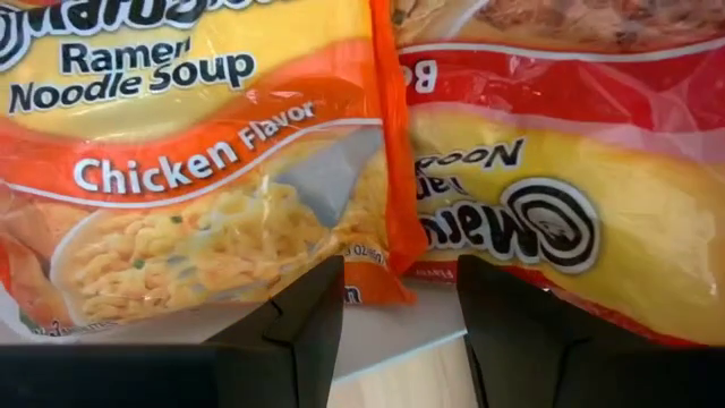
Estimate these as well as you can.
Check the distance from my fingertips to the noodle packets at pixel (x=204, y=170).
Around 63mm to the noodle packets at pixel (x=204, y=170).
